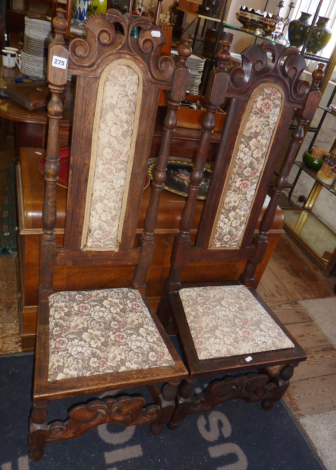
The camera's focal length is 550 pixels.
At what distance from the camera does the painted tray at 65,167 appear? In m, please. 2.08
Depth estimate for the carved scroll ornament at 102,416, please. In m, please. 1.77
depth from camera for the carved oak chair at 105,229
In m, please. 1.82
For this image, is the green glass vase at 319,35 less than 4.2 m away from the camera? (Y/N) Y
